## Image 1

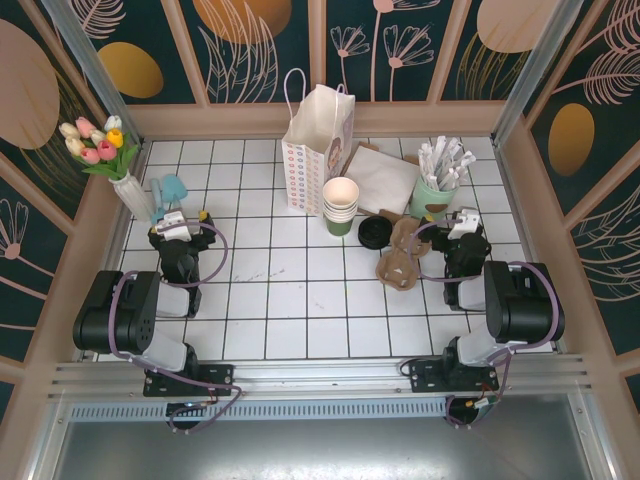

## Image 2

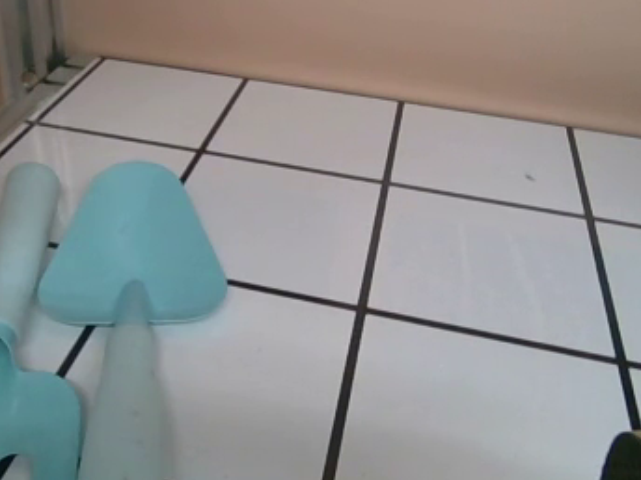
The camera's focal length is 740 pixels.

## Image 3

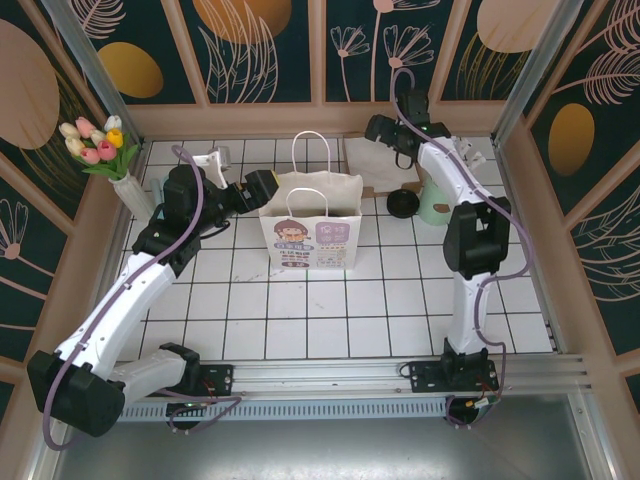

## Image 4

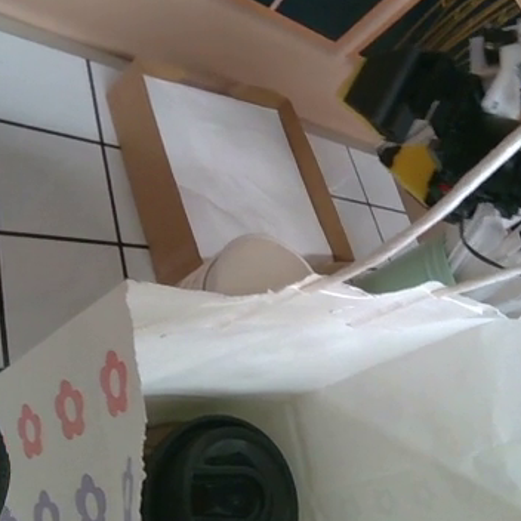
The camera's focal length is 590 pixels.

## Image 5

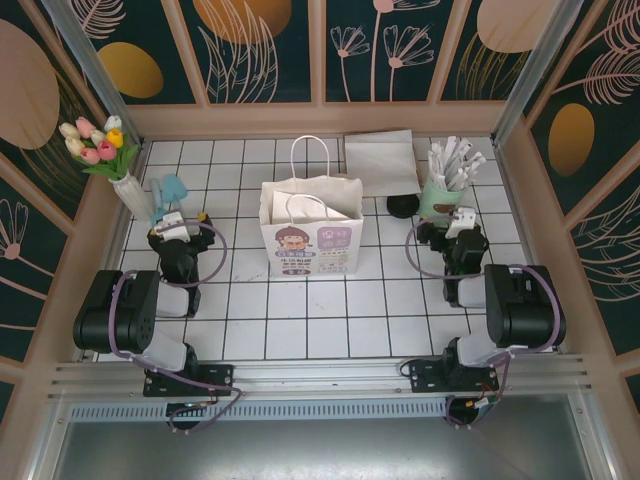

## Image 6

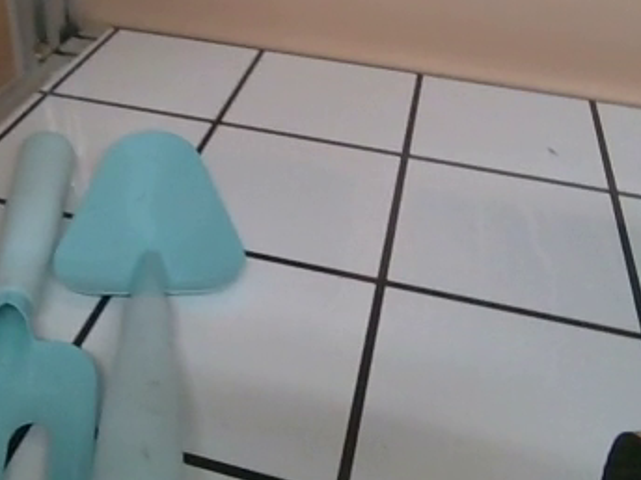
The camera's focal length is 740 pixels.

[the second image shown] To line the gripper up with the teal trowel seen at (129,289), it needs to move 44 millimeters to the left.
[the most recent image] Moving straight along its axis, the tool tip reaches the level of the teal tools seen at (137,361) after 112 millimeters.
